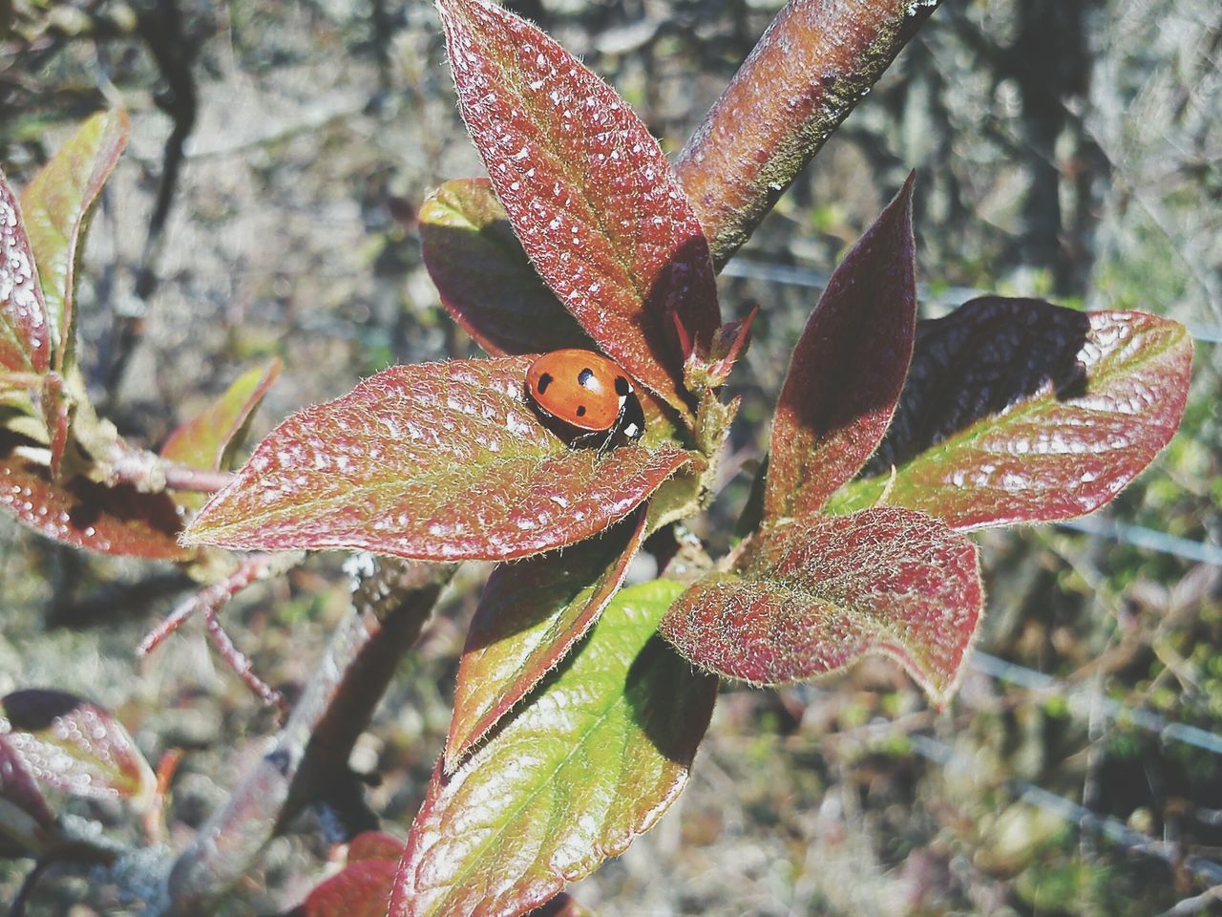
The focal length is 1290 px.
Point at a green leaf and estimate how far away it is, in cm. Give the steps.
Location: (429, 475)
Edges: (213, 497), (689, 457)
Span in pixels = sqrt((689 - 213)^2 + (497 - 457)^2) = 478 px
Actual span ≈ 2.7 cm
Distance from the camera = focal length * actual span / span in pixels = 1290 * 2.7 / 478 = 7.3 cm
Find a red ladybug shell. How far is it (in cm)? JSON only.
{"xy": [581, 390], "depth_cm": 8.2}
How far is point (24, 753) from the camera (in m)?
0.12
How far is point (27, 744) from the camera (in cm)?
12.3
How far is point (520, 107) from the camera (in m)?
0.08
